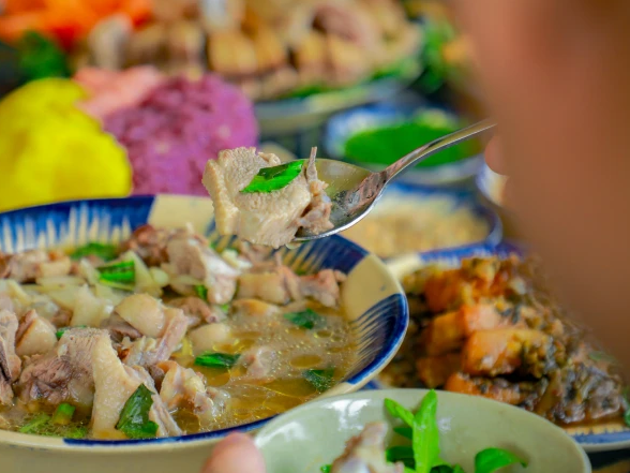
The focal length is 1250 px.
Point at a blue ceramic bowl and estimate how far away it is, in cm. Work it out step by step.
Pixel: (396, 117)
Edge pixels: (330, 119), (480, 166)
Span in the image = sqrt((480 - 330)^2 + (166 - 119)^2) = 157 px
True span ≈ 10.4 cm
Depth = focal length * true span / span in the image = 1250 * 10.4 / 157 = 82.8 cm
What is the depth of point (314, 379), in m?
0.495
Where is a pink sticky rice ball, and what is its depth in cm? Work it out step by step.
Pixel: (182, 132)
Edge pixels: (129, 159), (248, 100)
Span in the image = sqrt((248 - 129)^2 + (159 - 100)^2) = 133 px
True span ≈ 7.4 cm
Depth = focal length * true span / span in the image = 1250 * 7.4 / 133 = 69.5 cm
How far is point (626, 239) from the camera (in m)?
0.346
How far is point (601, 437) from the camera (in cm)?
49.7
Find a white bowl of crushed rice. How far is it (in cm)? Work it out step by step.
Pixel: (425, 222)
Edge pixels: (344, 233), (498, 218)
Span in the image = sqrt((498 - 344)^2 + (233 - 218)^2) = 155 px
True span ≈ 8.8 cm
Depth = focal length * true span / span in the image = 1250 * 8.8 / 155 = 71.0 cm
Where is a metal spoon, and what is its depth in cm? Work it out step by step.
Pixel: (372, 185)
Edge pixels: (295, 236), (488, 120)
Span in the image = sqrt((488 - 295)^2 + (236 - 120)^2) = 225 px
True span ≈ 9.0 cm
Depth = focal length * true span / span in the image = 1250 * 9.0 / 225 = 50.0 cm
